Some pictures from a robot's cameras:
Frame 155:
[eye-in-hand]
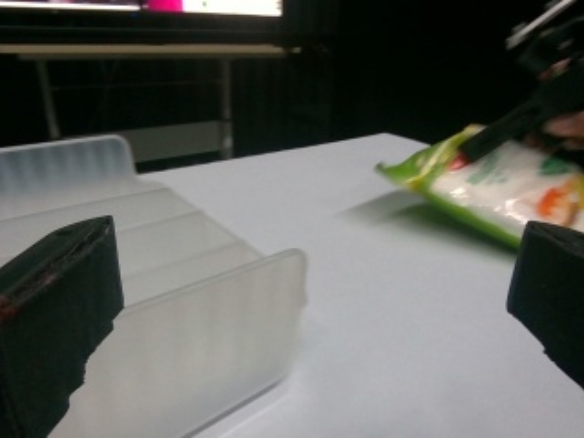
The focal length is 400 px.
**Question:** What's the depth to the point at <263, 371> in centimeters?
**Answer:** 19.7 cm

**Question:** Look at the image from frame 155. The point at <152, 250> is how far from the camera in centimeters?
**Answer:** 25.5 cm

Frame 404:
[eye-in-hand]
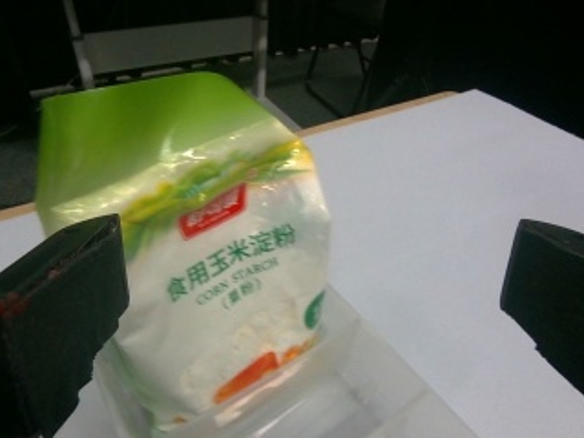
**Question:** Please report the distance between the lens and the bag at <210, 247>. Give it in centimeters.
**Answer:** 18.5 cm

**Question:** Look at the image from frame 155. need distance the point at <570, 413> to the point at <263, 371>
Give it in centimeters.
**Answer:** 16.4 cm

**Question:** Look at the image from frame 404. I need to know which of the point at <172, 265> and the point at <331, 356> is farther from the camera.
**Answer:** The point at <331, 356>

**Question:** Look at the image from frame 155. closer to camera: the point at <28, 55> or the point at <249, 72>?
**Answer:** The point at <28, 55>

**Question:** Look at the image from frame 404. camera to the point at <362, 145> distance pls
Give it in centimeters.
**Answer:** 51.1 cm

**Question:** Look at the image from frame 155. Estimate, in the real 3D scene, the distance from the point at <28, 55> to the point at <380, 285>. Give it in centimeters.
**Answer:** 129.8 cm

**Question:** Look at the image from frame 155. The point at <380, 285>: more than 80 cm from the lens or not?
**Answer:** No

